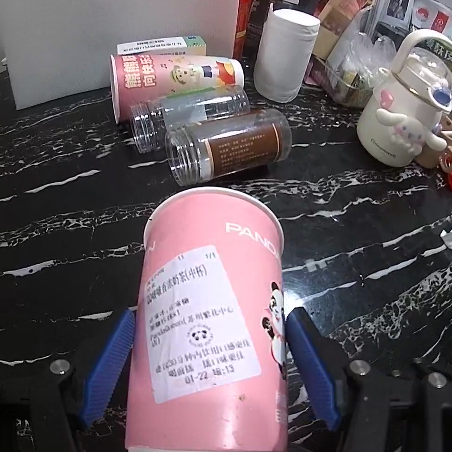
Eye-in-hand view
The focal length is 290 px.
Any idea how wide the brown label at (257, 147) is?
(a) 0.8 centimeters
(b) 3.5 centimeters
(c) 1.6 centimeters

(b)

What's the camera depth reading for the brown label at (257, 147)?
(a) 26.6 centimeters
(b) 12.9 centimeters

(a)

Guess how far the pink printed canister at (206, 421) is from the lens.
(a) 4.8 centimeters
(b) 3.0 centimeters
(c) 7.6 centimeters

(c)

